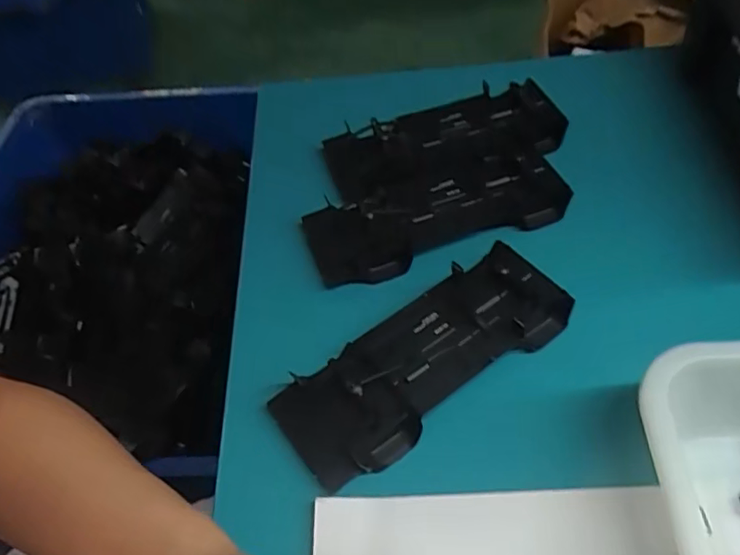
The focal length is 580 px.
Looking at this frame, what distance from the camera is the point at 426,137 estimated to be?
0.486 m

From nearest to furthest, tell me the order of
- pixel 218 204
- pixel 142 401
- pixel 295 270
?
pixel 295 270
pixel 142 401
pixel 218 204

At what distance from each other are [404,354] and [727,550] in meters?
0.200

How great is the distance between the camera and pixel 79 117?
0.932m

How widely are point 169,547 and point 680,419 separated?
10.74 inches

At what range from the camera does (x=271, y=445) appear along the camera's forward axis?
1.155ft

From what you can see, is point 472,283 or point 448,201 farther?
point 448,201

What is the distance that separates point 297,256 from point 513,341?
0.175m

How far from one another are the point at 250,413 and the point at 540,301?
0.200 m

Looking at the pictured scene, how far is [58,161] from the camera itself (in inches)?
35.95

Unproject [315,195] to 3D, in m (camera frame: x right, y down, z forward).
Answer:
(-0.042, -0.065, 0.463)

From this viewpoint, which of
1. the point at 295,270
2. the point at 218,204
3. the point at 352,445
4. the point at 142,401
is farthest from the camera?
the point at 218,204

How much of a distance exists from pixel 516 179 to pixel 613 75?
0.215m

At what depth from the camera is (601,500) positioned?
0.307 m

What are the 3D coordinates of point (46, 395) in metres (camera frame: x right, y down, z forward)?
(-0.202, 0.074, 0.370)

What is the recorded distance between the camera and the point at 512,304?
0.375m

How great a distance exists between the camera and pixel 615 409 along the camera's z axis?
0.343m

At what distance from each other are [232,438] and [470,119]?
31.8cm

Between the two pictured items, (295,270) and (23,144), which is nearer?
(295,270)

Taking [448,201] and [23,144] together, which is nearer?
[448,201]

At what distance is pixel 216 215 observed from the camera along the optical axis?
755mm

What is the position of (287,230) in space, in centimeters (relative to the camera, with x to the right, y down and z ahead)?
(-6.4, -3.7, 46.0)

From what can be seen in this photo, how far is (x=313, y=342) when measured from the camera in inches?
14.98
